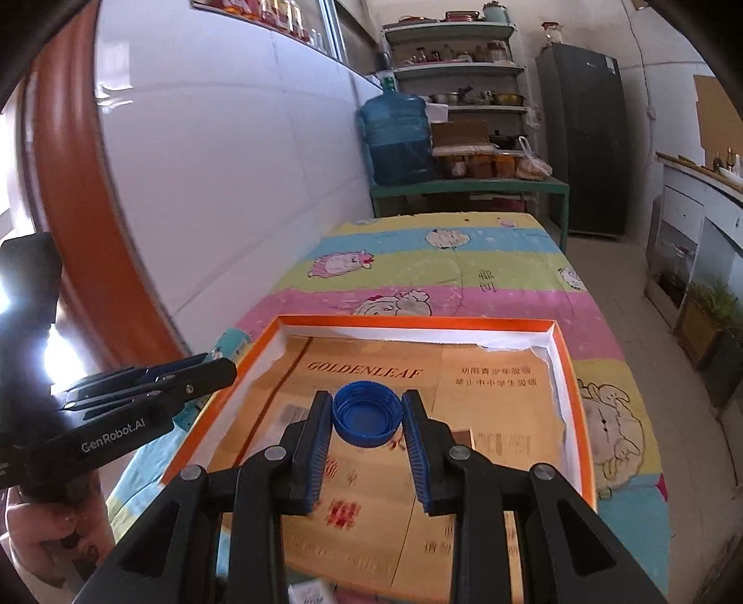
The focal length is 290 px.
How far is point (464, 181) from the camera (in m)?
0.945
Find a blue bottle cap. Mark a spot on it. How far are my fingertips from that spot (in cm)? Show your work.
Where the fingertips would meet: at (370, 403), depth ≈ 12.9 cm
Blue bottle cap: at (367, 412), depth ≈ 12.1 cm
Forward = object depth - fingertip depth = 12.1 - 12.9 = -0.8 cm
Right of the fingertips ≈ -0.2 cm
Down from the fingertips ≈ 0.2 cm
Total distance = sqrt(forward^2 + right^2 + down^2) = sqrt((-0.8)^2 + (-0.2)^2 + 0.2^2) = 0.8 cm
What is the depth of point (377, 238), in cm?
57.6
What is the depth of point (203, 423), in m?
0.213
